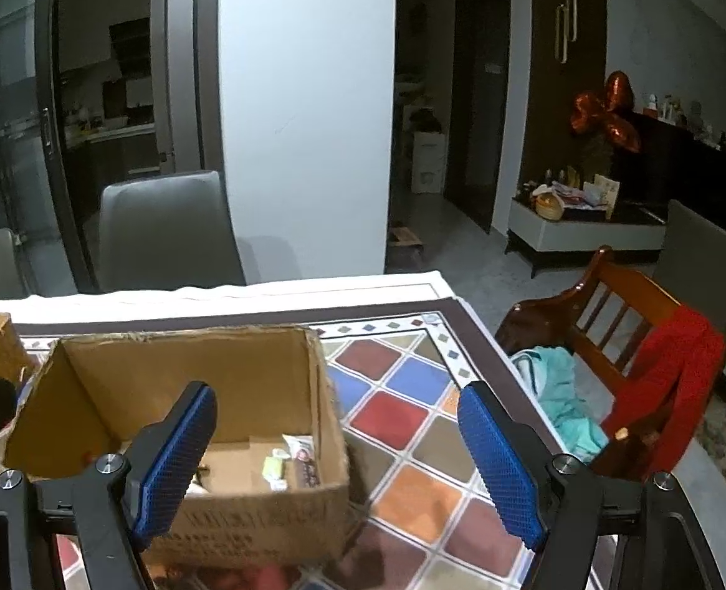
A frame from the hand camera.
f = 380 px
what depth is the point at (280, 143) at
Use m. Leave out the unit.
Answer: 1.223
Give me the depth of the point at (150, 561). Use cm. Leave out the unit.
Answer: 22.4
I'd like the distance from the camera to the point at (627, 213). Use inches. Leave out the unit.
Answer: 90.1
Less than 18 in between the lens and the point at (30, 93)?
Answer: No
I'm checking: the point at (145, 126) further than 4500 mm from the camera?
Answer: No
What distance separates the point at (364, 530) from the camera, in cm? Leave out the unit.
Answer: 29.6
